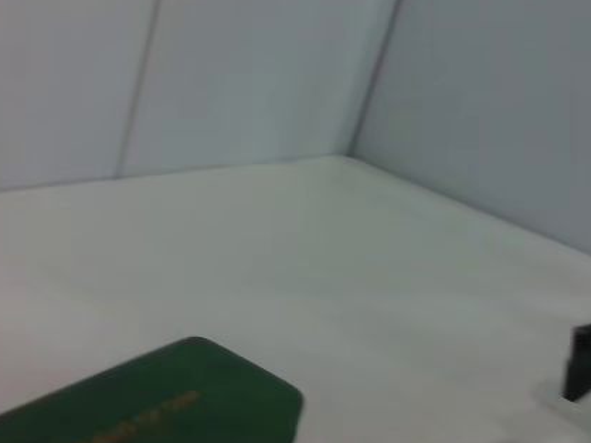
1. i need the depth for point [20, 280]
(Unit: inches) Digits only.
18.2
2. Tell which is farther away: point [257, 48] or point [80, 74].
point [257, 48]
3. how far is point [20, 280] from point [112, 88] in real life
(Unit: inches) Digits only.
7.8
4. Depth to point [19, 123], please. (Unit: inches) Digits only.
21.9
